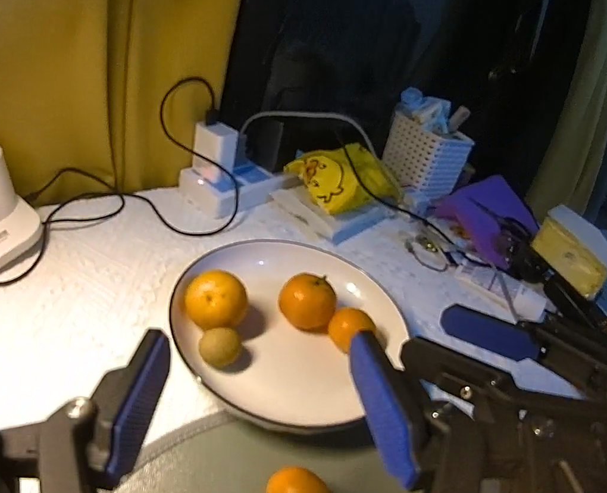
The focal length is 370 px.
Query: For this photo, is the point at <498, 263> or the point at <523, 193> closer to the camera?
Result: point at <498, 263>
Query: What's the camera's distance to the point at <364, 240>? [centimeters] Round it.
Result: 41
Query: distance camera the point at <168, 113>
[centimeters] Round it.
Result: 34
